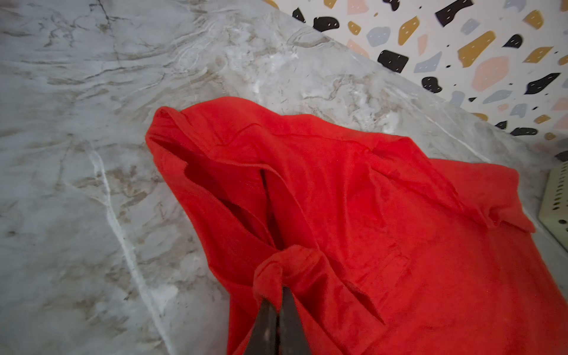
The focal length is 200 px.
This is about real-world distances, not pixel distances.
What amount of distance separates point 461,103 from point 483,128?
65 millimetres

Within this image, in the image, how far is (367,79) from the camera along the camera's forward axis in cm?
34.6

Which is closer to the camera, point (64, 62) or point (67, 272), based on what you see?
point (67, 272)

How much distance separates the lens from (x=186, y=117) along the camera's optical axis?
0.635 feet

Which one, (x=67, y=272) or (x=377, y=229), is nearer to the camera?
(x=67, y=272)

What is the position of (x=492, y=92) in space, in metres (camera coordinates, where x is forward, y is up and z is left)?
(0.397, 0.175, -0.422)

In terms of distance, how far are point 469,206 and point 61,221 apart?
44.0 cm

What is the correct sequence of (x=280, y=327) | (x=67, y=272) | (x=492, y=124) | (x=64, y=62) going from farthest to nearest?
(x=492, y=124) > (x=64, y=62) > (x=67, y=272) > (x=280, y=327)

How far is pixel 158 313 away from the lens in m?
0.15

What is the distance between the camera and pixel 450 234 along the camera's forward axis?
0.854 ft

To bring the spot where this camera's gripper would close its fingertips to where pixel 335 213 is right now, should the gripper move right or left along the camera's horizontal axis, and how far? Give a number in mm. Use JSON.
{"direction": "right", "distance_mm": 61}

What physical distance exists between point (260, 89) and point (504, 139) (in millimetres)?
516

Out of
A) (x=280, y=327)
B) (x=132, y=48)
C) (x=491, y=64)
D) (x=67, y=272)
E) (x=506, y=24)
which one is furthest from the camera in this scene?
(x=491, y=64)

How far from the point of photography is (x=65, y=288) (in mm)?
138

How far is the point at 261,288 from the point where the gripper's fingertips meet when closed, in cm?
1.2

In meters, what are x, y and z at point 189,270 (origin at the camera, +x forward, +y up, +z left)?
(0.164, -0.065, 0.075)

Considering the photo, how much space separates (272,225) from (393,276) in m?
0.14

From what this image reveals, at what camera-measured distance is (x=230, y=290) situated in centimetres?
16.0

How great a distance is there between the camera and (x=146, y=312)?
14.6 cm

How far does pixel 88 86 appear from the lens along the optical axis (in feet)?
0.64

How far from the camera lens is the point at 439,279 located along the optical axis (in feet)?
0.75

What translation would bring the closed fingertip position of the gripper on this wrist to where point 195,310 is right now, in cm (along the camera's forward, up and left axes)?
(6.1, -4.0, 6.6)

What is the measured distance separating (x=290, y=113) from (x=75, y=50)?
0.775 ft

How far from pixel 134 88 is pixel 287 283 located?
237mm

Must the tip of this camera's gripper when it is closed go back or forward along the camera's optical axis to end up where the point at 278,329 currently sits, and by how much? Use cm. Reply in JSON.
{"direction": "back", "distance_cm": 1.7}

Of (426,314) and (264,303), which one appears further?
(426,314)

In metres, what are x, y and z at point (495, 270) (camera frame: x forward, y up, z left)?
(0.261, -0.103, -0.282)
